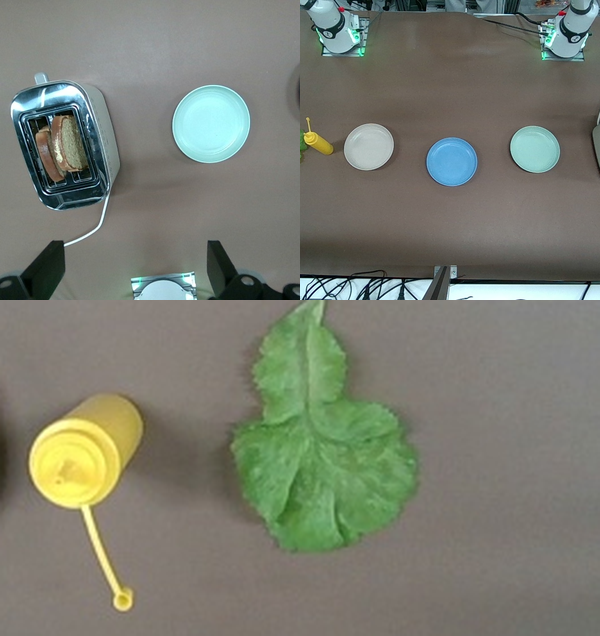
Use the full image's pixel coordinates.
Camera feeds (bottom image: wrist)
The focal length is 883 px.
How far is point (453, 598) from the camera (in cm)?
60.7
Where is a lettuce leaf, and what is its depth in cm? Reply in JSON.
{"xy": [319, 439], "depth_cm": 57.3}
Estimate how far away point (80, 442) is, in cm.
44.2
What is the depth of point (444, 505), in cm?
59.6
